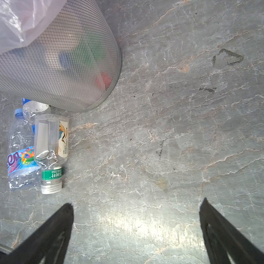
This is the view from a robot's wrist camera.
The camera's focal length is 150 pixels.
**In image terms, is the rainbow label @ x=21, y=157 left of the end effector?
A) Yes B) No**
A) Yes

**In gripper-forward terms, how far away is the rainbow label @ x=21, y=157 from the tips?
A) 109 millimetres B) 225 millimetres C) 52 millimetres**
B) 225 millimetres

